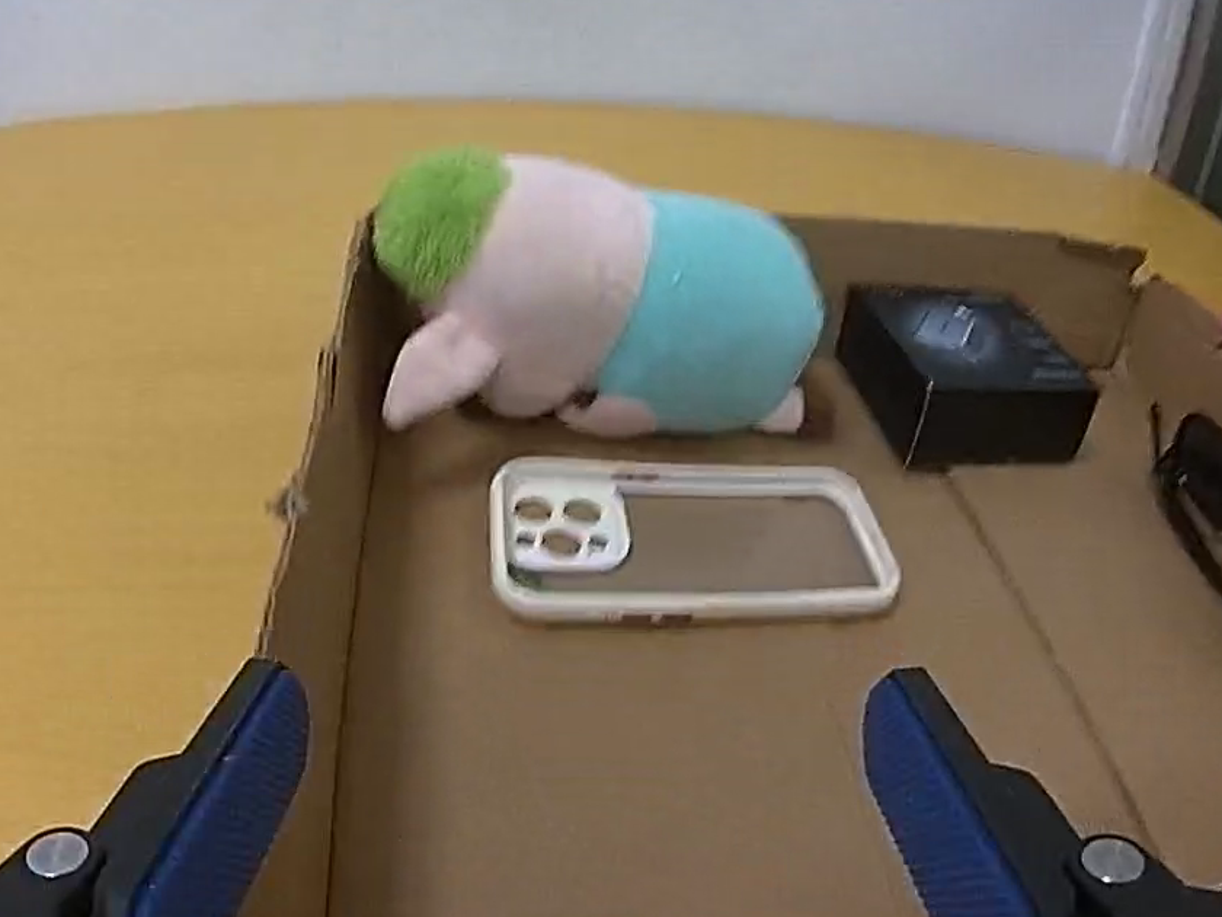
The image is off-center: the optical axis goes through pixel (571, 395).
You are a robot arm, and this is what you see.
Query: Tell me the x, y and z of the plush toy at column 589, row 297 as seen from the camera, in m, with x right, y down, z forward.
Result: (0.003, -0.047, 0.335)
